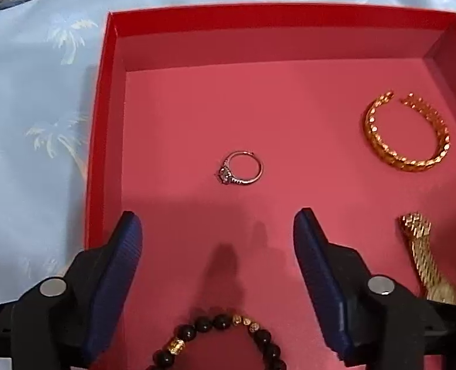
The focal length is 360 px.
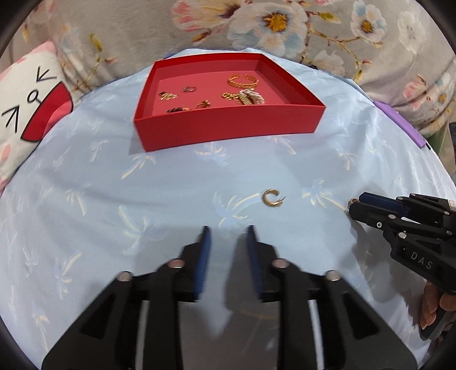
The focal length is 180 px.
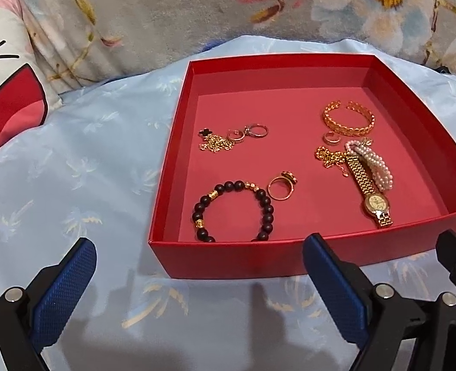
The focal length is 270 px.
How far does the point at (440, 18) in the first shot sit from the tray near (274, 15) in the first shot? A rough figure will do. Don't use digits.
one hundred twenty-seven millimetres
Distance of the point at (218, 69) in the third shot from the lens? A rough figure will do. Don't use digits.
two hundred ninety-seven millimetres
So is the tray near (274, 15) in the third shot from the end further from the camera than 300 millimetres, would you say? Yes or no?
no
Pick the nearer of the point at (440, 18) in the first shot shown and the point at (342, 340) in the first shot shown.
the point at (342, 340) in the first shot shown
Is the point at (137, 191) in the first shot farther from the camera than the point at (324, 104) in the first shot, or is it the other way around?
the point at (324, 104) in the first shot
